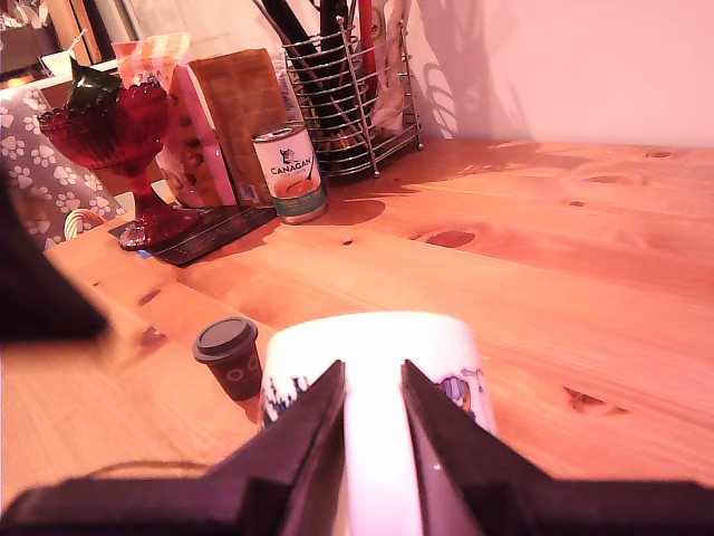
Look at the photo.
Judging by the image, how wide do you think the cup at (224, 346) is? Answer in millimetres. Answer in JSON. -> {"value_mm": 30}
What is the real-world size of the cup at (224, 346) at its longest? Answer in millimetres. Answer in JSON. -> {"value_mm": 46}
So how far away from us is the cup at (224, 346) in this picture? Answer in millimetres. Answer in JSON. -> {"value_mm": 274}
